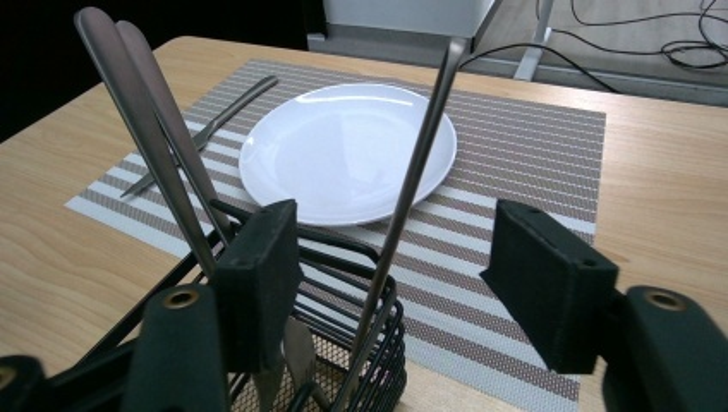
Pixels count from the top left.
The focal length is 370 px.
Tell me the distance between the camera and the point at (115, 266). In centimeters, please. Roughly is fine. Leave out the unit. -> 30
What is the direct line distance between the point at (115, 266) and the point at (591, 112)? In centimeters, please. Roughly is fine. Leave out the unit. -> 45
distance camera the point at (646, 48)
In centimeters, please. Roughly is fine. Leave out the unit. -> 161
Tell me if the point at (512, 364) is beyond 40 cm from the camera. Return a boolean. -> false
The point at (696, 88) nearer to the lens than the point at (316, 193)? Return a boolean. -> false
Are the camera and the point at (670, 242) less than 40 cm apart? Return a boolean. -> true
